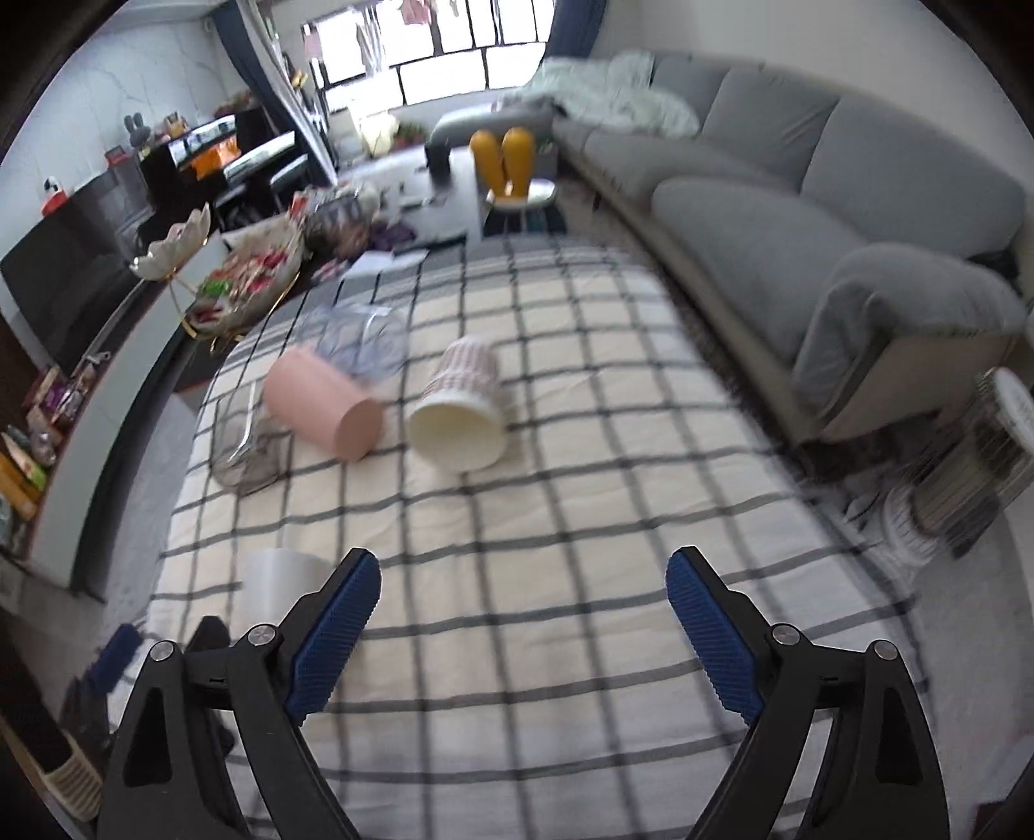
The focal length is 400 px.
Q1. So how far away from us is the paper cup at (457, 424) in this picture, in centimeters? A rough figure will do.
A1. The paper cup at (457, 424) has a depth from the camera of 27 cm.

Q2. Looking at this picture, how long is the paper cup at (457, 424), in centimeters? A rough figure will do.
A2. Measured end to end, the paper cup at (457, 424) is approximately 10 cm.

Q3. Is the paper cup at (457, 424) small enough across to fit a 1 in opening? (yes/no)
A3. no

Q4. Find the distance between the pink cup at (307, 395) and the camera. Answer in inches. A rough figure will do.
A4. The camera sees the pink cup at (307, 395) at a depth of 11 in.

